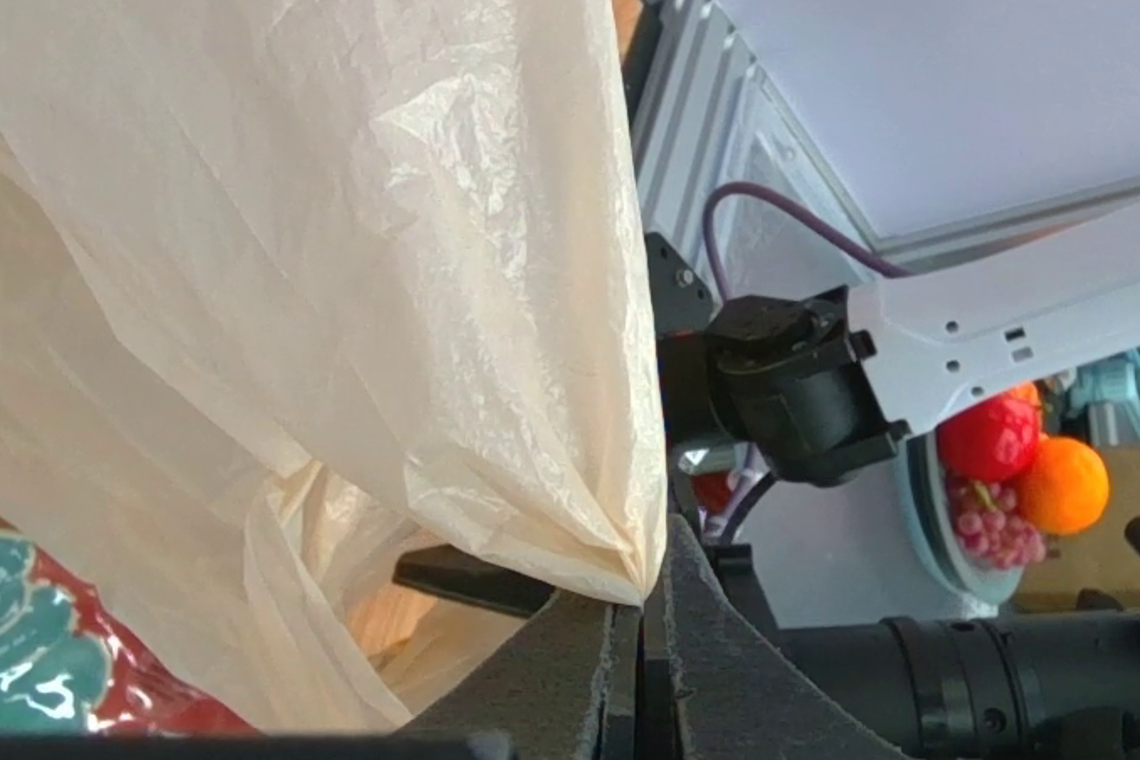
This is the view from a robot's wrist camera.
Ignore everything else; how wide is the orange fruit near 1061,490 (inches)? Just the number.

2.7

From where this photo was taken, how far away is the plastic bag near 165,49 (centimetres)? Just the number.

12.0

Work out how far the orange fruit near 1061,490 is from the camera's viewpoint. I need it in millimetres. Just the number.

847

